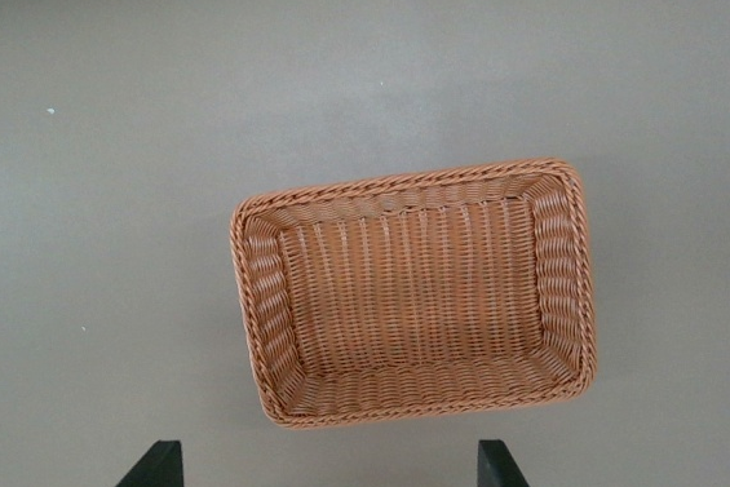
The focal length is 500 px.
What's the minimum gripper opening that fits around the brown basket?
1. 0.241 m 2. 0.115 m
1.
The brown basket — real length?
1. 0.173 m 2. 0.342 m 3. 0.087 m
2.
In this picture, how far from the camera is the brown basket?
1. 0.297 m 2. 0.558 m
2.
